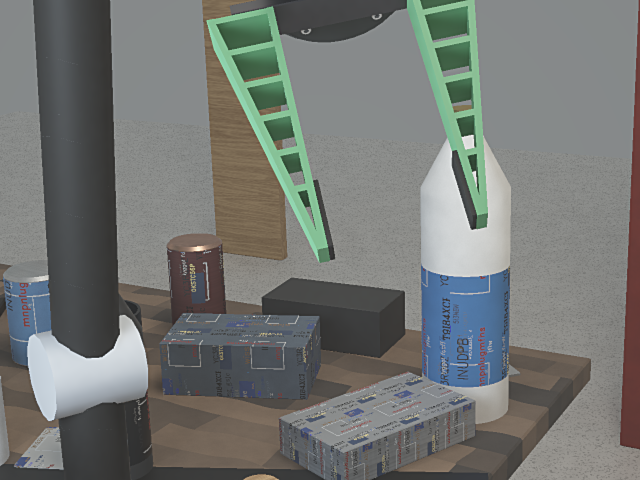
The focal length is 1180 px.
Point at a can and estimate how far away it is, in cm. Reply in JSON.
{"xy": [196, 275], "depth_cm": 137.8}
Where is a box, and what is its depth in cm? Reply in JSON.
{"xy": [343, 313], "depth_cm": 135.1}
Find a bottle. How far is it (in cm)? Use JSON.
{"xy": [466, 285], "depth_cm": 113.1}
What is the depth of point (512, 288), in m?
3.673
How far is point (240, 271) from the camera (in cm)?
393.2
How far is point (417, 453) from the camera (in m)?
1.096
